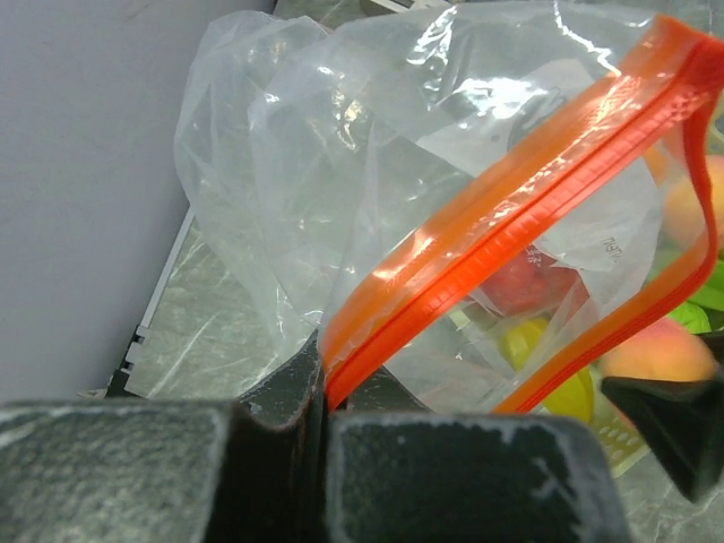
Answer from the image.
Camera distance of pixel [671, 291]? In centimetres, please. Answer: 11.2 centimeters
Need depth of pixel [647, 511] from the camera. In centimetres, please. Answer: 36.6 centimeters
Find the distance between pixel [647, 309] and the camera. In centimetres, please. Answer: 11.5 centimeters
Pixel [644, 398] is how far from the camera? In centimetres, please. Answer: 25.1 centimeters
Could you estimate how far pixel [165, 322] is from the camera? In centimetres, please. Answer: 46.2 centimeters
